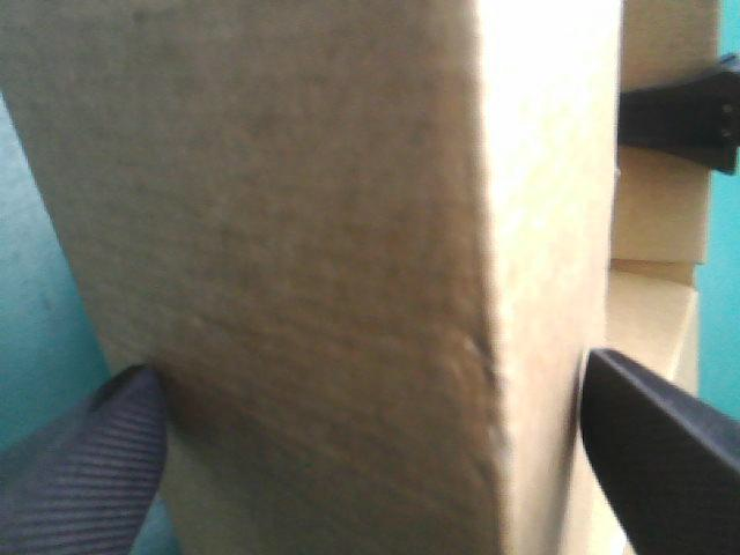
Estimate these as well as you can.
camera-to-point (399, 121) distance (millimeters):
65
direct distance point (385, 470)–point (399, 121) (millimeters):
54
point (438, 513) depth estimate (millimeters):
85
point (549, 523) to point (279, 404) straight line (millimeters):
52
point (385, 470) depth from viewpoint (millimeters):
89
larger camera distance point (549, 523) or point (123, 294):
point (123, 294)
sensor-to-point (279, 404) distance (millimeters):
101
